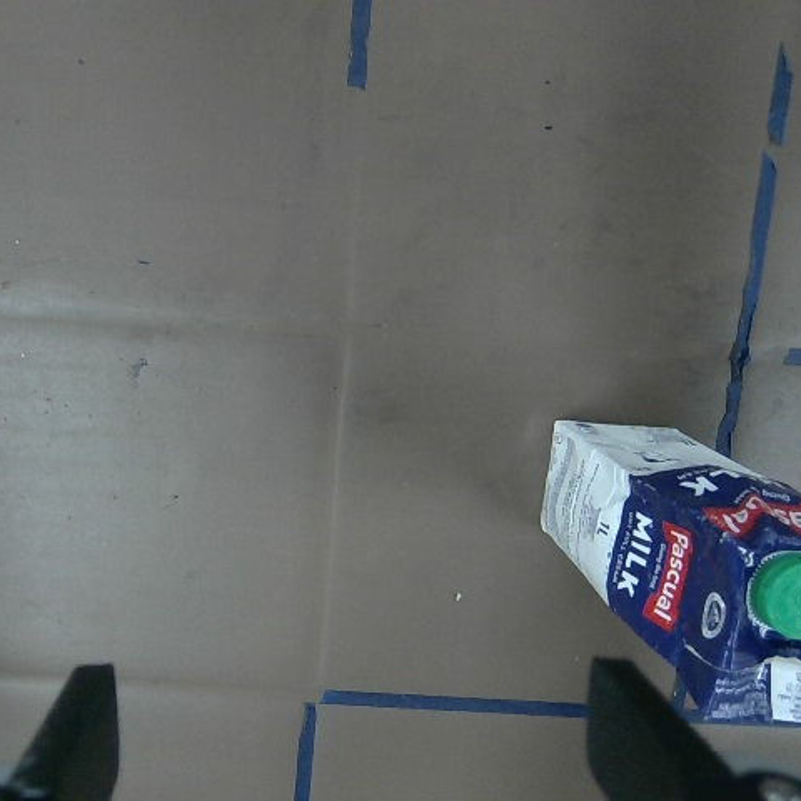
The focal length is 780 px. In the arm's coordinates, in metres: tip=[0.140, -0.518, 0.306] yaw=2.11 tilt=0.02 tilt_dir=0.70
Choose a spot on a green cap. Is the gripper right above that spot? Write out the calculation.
Green cap: at (785, 584)
Going straight down, the gripper lands at: (312, 434)
Gap right in the picture ~ 0.167 m
Gap up in the picture ~ -0.027 m
Picture right, in the arm's axes = (cos(yaw), sin(yaw)) = (cos(2.11), sin(2.11)) = (-0.513, 0.858)
Picture up, in the arm's axes = (-sin(yaw), cos(yaw)) = (-0.858, -0.513)
Move = gap right * picture right + gap up * picture up = 0.167 * (-0.513, 0.858) + (-0.027) * (-0.858, -0.513) = (-0.063, 0.157) m
Goal = tip + move = (0.140, -0.518) + (-0.063, 0.157) = (0.077, -0.361) m
Length of the move = sqrt((-0.063)**2 + 0.157**2) = 0.169 m
Lined up (within 0.02 m)? 0.169 >= 0.02, so no
